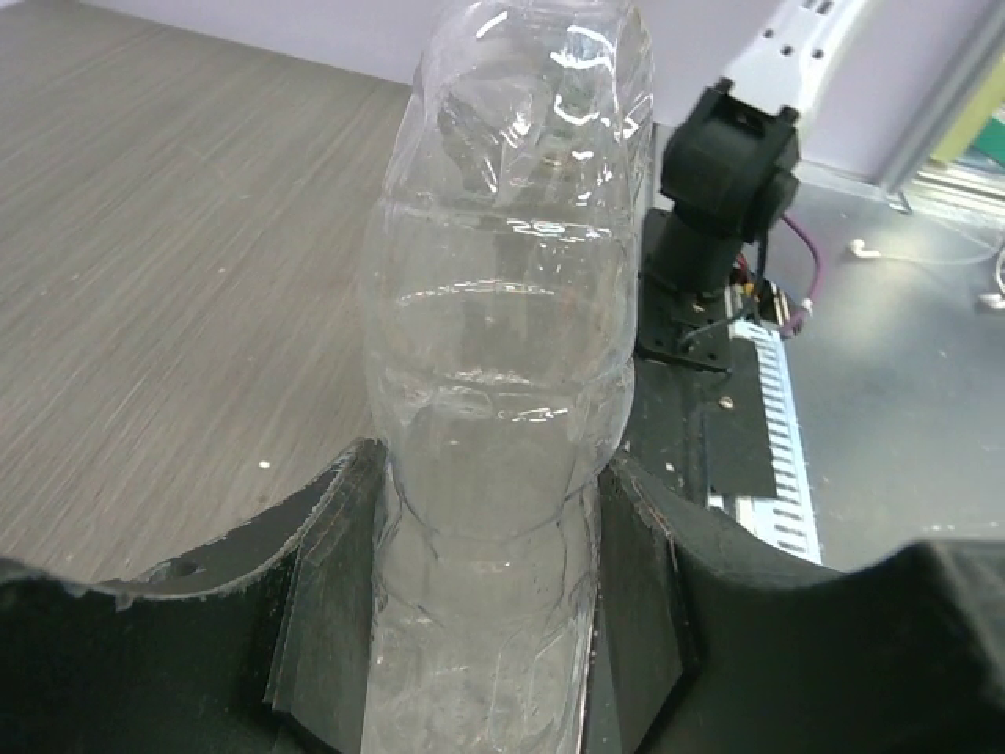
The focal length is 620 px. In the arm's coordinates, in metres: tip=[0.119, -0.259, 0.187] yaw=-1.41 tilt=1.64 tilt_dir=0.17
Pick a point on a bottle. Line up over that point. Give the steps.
Bottle: pixel (500, 263)
Going straight down, the gripper lands at: (490, 455)
Gap right in the picture ~ -0.005 m
Gap up in the picture ~ 0.004 m
Picture right, in the arm's axes = (cos(yaw), sin(yaw)) = (cos(-1.41), sin(-1.41)) = (0.160, -0.987)
Picture up, in the arm's axes = (-sin(yaw), cos(yaw)) = (0.987, 0.160)
Move = gap right * picture right + gap up * picture up = -0.005 * (0.160, -0.987) + 0.004 * (0.987, 0.160) = (0.003, 0.006) m
Goal = tip + move = (0.119, -0.259) + (0.003, 0.006) = (0.122, -0.253) m
Distance to move = sqrt(0.003**2 + 0.006**2) = 0.007 m
Lined up to begin with (within 0.02 m)? 0.007 < 0.02, so yes
